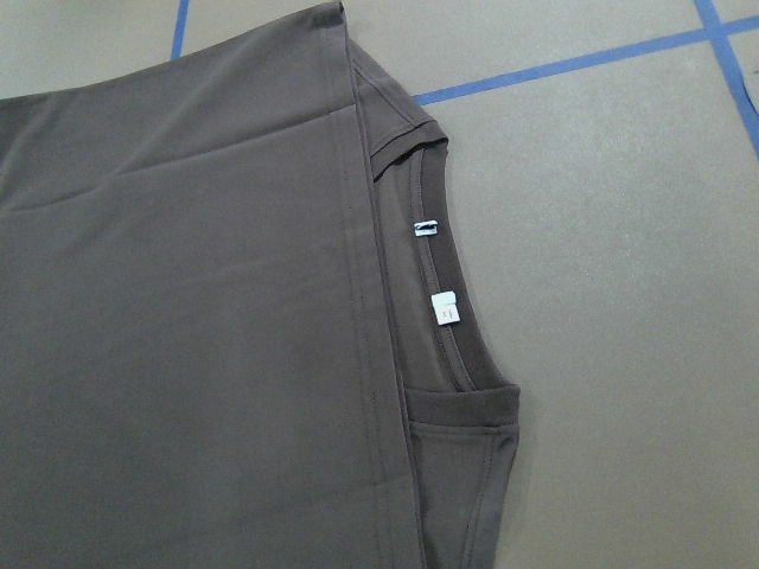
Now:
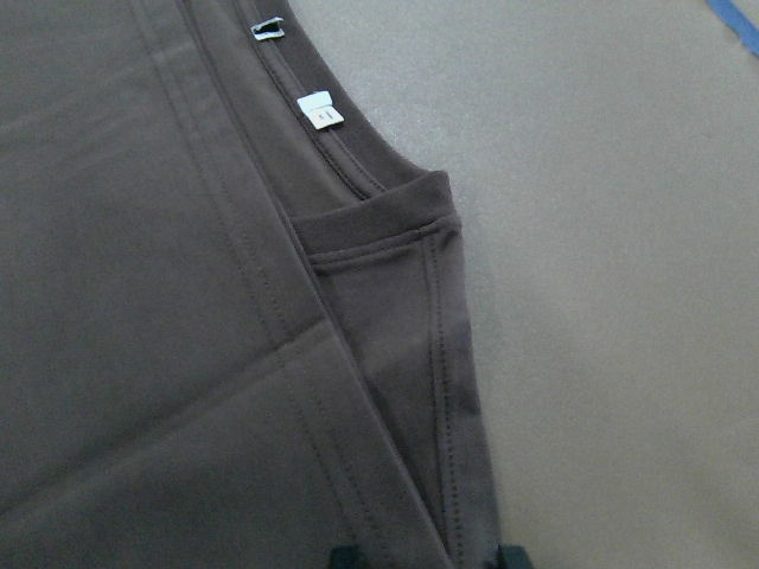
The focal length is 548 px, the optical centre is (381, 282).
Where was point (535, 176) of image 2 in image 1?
[587, 408]
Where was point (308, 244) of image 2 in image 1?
[412, 413]
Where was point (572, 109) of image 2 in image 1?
[636, 357]
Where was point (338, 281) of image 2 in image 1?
[425, 446]
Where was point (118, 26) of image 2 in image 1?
[327, 199]
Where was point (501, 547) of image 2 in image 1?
out of view
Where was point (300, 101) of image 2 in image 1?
[433, 297]
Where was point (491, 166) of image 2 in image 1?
[556, 390]
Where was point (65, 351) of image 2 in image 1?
[256, 441]
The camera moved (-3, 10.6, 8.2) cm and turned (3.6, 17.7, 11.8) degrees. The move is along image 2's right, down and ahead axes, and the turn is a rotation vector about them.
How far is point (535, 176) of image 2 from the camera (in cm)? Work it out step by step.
Match in image 1: (587, 408)
Lens distortion: small
Without the rotation = (587, 408) rotated by (-3.6, -17.7, -11.8) degrees = (435, 409)
Shift in y = 409 - 176 = 233 px
Pixels from centre = 409 - 282 = 127 px
Depth = (focal length · move down - pixels from centre · move ahead) / shift = (548 · 10.6 - 127 · 8.2) / 233 = (5808.8 - 1041.4) / 233 = 4767.4 / 233 = 20.5 cm
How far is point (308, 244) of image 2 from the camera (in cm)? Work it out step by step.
Match in image 1: (412, 413)
Lens distortion: small
Without the rotation = (412, 413) rotated by (-3.6, -17.7, -11.8) degrees = (271, 462)
Shift in y = 462 - 244 = 218 px
Pixels from centre = 462 - 282 = 180 px
Depth = (focal length · move down - pixels from centre · move ahead) / shift = (548 · 10.6 - 180 · 8.2) / 218 = (5808.8 - 1476) / 218 = 4332.8 / 218 = 19.9 cm
